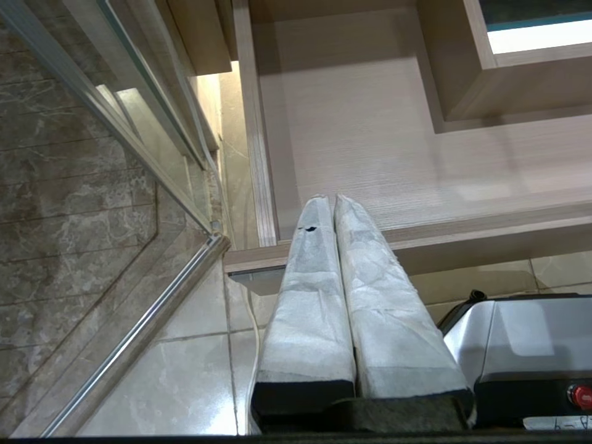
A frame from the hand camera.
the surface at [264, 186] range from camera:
14.9 inches
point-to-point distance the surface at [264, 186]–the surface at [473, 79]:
11.1 inches
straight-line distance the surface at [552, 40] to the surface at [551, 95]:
5.8 inches
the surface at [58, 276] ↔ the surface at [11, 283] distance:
3.1 inches
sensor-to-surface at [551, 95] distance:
20.7 inches
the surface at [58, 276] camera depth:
26.7 inches
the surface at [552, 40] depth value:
23.9 inches
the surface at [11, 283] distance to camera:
26.5 inches
